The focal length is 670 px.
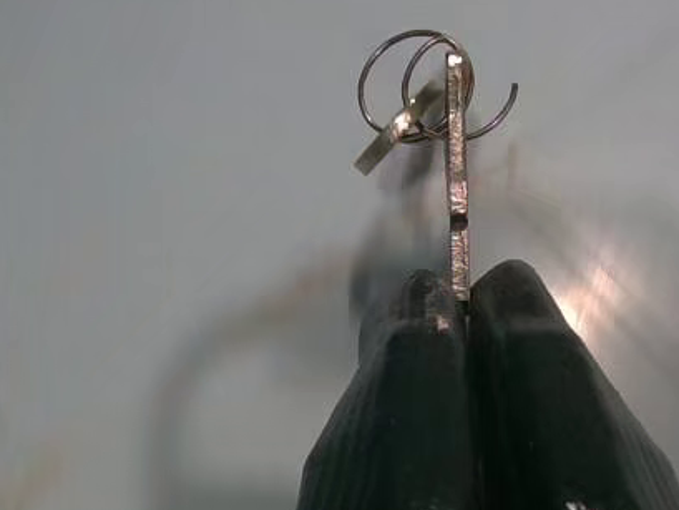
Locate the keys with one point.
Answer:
(444, 120)

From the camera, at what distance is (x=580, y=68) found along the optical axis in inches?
5.20

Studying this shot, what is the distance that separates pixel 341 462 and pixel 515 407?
19 millimetres

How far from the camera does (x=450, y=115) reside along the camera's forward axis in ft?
0.40

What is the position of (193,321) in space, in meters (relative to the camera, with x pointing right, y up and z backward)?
(-0.026, -0.012, -0.125)

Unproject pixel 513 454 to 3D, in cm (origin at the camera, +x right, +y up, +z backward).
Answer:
(1.7, -2.0, -6.4)

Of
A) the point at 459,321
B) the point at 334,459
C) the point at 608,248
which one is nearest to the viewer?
the point at 334,459

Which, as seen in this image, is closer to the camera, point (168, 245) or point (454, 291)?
point (454, 291)

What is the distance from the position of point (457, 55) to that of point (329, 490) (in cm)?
9.2

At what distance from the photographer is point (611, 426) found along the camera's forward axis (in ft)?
0.21

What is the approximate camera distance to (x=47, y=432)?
124 mm

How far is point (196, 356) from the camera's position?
123 mm

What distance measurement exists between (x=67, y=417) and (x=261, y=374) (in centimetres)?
3.6

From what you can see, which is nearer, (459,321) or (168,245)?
(459,321)

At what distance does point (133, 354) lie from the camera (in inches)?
4.93

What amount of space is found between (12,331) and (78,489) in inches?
1.33

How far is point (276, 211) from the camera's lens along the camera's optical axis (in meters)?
0.13

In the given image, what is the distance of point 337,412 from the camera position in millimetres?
71
